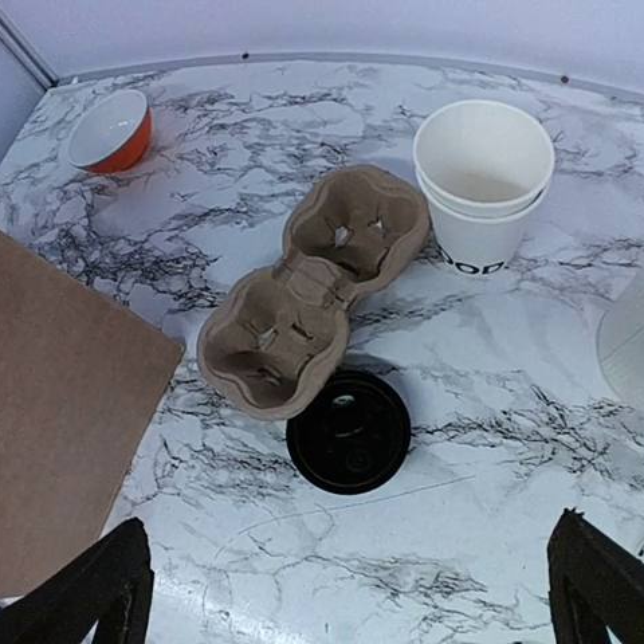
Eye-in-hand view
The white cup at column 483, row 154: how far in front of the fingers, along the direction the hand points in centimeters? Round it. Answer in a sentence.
Ignoring sideways offset, the white cup at column 483, row 154 is ahead of the fingertips along the tool axis by 25 centimeters.
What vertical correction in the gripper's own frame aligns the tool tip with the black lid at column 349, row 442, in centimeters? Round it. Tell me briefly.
The gripper should go 14 centimeters down.
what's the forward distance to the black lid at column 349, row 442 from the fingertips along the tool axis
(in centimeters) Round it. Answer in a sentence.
The approach depth from the fingertips to the black lid at column 349, row 442 is about 20 centimeters.
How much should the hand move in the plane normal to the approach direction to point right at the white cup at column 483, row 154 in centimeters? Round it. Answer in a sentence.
Before approaching the white cup at column 483, row 154, the arm must first move 9 centimeters right and 6 centimeters up.
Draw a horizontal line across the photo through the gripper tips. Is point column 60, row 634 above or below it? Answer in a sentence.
In the photo, point column 60, row 634 is below the gripper tips.
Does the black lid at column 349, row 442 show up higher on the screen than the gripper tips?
Yes.
